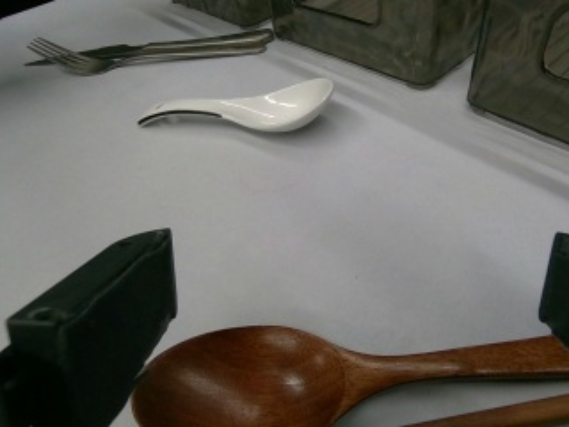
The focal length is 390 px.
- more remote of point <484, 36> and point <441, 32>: point <441, 32>
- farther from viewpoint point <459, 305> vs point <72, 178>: point <72, 178>
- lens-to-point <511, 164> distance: 175mm
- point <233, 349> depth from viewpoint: 121mm
